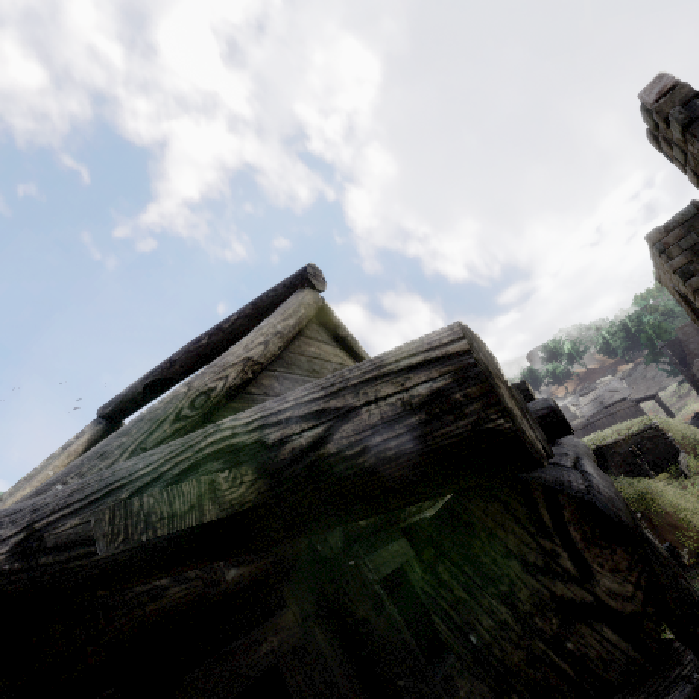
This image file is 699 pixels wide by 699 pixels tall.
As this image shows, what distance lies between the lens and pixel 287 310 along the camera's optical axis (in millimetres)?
5897

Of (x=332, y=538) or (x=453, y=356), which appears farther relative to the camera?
(x=332, y=538)

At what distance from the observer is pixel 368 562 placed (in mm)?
4044

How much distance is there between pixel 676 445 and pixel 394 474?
34.2m

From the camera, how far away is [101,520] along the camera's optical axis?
125 centimetres

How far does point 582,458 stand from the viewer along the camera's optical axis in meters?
1.98

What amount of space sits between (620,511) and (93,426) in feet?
29.3

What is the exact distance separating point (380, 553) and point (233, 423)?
367cm

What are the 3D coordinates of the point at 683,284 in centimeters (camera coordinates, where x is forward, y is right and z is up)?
(1606, 1096, 209)

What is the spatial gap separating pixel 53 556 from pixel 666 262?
747 inches

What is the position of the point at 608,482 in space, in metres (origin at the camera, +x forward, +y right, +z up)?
(1.72, 0.92, -0.48)

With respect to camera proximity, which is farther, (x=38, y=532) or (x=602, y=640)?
(x=38, y=532)

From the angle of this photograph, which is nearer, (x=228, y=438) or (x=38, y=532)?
(x=228, y=438)

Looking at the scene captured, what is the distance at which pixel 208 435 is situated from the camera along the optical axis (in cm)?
151

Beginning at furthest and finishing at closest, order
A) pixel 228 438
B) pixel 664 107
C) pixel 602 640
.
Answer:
pixel 664 107 > pixel 228 438 > pixel 602 640

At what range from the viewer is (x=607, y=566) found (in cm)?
112

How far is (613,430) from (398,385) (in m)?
35.9

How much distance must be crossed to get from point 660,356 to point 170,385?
73.3m

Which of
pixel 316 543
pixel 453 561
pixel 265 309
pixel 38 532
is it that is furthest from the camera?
pixel 265 309

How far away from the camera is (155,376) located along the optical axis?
8.13 m

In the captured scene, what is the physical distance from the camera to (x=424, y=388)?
120 centimetres

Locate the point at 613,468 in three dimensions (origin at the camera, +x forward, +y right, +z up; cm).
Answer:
(3108, 1699, -777)

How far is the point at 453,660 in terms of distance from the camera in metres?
4.49
